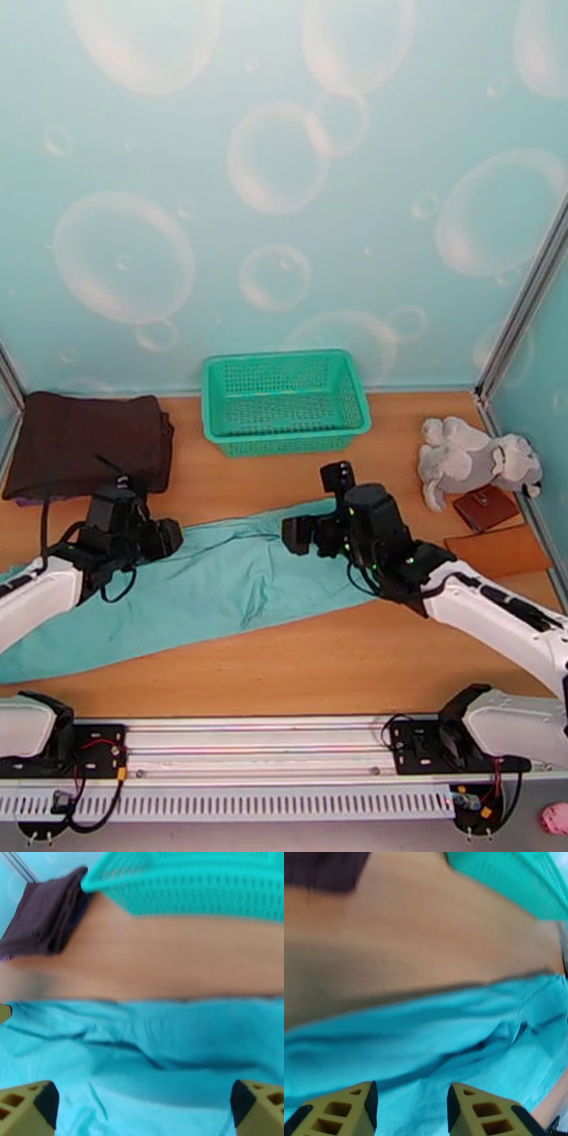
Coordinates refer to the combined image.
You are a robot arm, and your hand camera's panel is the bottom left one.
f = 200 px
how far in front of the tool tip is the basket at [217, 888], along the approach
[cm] 18.3
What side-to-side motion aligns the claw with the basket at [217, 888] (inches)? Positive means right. 3.3
